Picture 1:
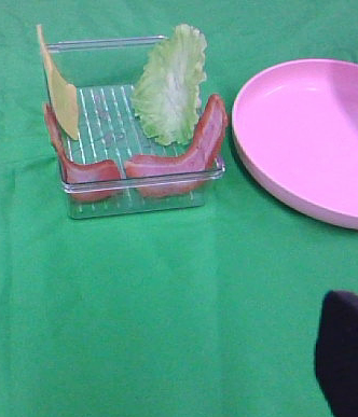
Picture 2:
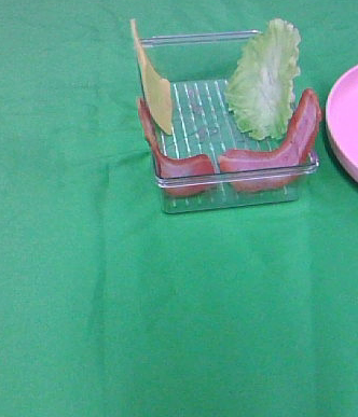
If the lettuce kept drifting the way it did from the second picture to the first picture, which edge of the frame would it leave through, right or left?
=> left
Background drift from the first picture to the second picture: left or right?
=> right
